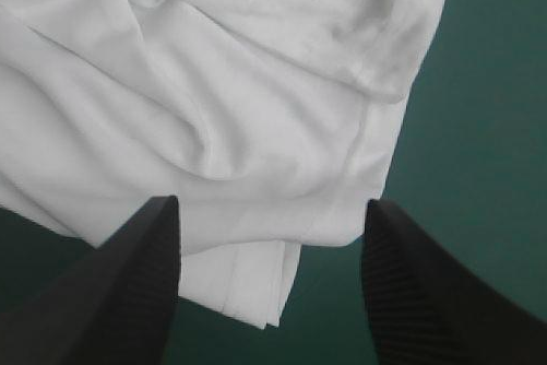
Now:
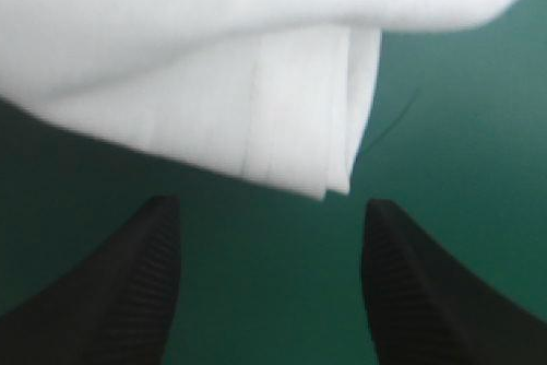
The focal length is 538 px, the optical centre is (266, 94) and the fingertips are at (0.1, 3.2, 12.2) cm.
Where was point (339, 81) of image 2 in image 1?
[278, 263]
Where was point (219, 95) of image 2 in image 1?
[216, 265]
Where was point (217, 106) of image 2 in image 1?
[215, 271]
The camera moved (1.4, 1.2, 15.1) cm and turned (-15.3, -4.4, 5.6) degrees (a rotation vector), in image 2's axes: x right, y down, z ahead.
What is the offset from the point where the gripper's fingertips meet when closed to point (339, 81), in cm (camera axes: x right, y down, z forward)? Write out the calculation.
Match in image 1: (278, 263)
Lens distortion: small, but the point shifts too little to triangulate reliably
Depth by eye ≈ 14.7 cm
Right of the camera = (x - centre x) × depth / focal length = (339 - 266) × 14.7 / 538 = 2.0 cm
Down from the camera = (y - centre y) × depth / focal length = (81 - 94) × 14.7 / 538 = -0.4 cm
From the fingertips = (right, down, depth) - fingertips = (2.0, -0.4, 14.7) - (0.1, 3.2, 12.2) = (1.9, -3.6, 2.5) cm
Between the fingers? no
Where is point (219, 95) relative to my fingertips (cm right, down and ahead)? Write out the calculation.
Match in image 1: (216, 265)
Lens distortion: small
With the camera's turn undone = (216, 265) rotated by (15.3, 4.4, -5.6) degrees = (268, 118)
Disparity in x = 268 - 219 = 49 px
Pixels from centre = 268 - 266 = 2 px
Depth = (focal length × move right - pixels from centre × move ahead) / disparity = (538 × 1.4 - 2 × 15.1) / 49 = (753.2 - 30.2) / 49 = 723 / 49 = 14.8 cm
Right of the camera = (x - centre x) × depth / focal length = (219 - 266) × 14.8 / 538 = -1.3 cm
Down from the camera = (y - centre y) × depth / focal length = (95 - 94) × 14.8 / 538 = 0.0 cm
From the fingertips = (right, down, depth) - fingertips = (-1.3, 0.0, 14.8) - (0.1, 3.2, 12.2) = (-1.4, -3.2, 2.6) cm
Between the fingers? no
